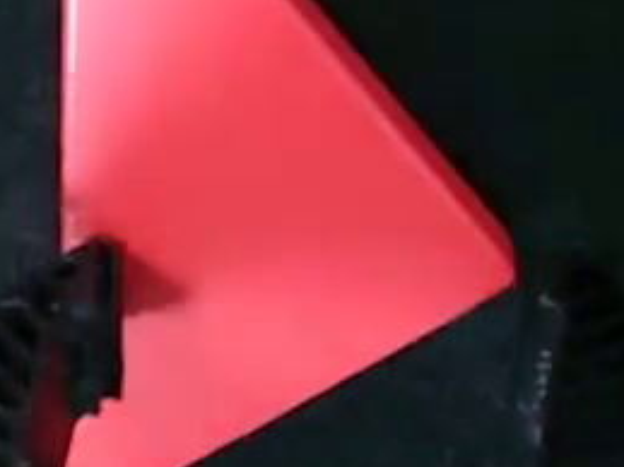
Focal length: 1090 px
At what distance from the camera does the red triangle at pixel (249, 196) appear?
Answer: 12.1 cm, roughly.
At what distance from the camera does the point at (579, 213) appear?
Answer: 12.8 cm, roughly.
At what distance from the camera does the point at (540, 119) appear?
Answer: 12.0 cm, roughly.
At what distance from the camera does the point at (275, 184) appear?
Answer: 12.0 cm, roughly.
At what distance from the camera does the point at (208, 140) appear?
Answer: 11.6 cm, roughly.
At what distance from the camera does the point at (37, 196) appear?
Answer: 12.2 cm, roughly.
